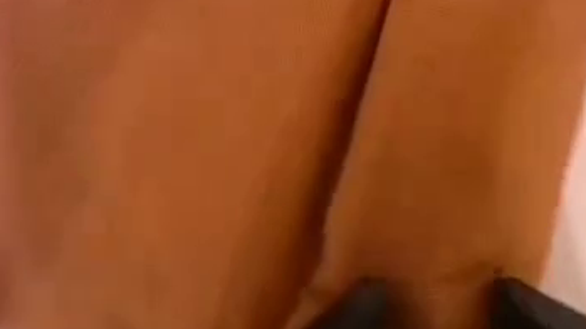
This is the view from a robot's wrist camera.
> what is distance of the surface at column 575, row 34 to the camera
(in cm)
11.8 centimetres
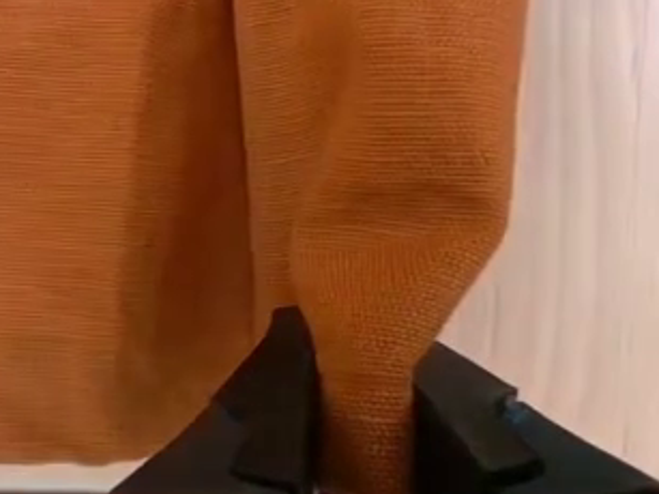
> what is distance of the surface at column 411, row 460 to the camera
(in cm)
8.0 centimetres
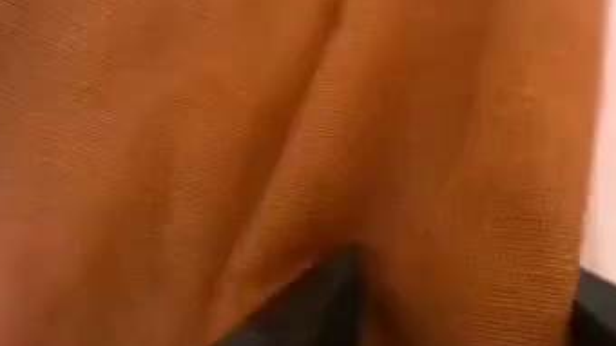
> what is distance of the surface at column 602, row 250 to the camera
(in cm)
13.0 centimetres
